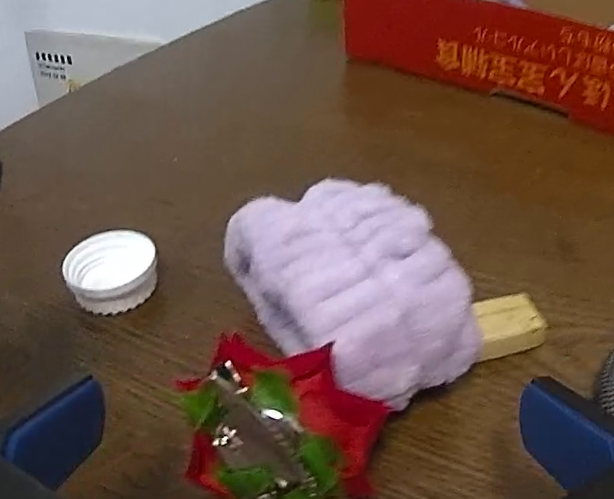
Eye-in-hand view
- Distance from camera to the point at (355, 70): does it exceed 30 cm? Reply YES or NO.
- YES
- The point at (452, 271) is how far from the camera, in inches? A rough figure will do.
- Roughly 8 in.
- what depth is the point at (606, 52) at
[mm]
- It's about 348 mm away.
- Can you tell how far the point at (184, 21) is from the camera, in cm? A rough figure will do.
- Somewhere near 99 cm.
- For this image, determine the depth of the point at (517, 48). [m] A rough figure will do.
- Depth: 0.39 m.
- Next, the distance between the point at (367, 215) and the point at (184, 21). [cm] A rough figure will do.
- 89 cm or so.
